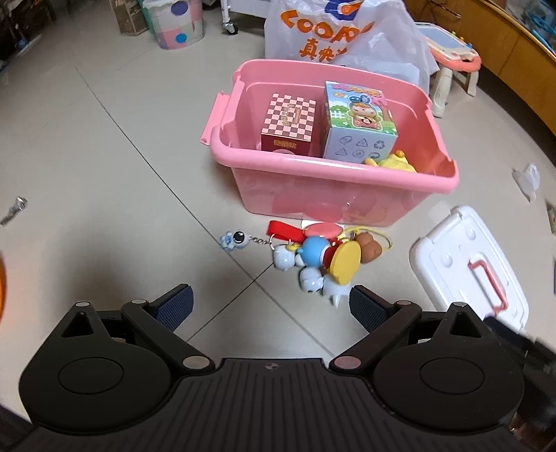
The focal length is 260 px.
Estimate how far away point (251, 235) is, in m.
0.368
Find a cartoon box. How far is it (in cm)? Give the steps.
Position in the image: (290, 116)
Edge pixels: (264, 121), (313, 128)
Size in pixels = sqrt((313 - 264)^2 + (128 - 121)^2) = 49 px
Real size ≈ 6.2 cm
Distance = focal length * real size / size in pixels = 260 * 6.2 / 49 = 32.9 cm
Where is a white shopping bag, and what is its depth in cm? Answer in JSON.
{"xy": [369, 35], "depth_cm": 36.0}
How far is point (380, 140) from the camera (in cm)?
27.3
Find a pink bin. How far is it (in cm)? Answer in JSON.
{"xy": [277, 184], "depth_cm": 28.5}
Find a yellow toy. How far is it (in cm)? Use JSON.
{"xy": [396, 160], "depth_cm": 28.6}
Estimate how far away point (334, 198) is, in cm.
30.1
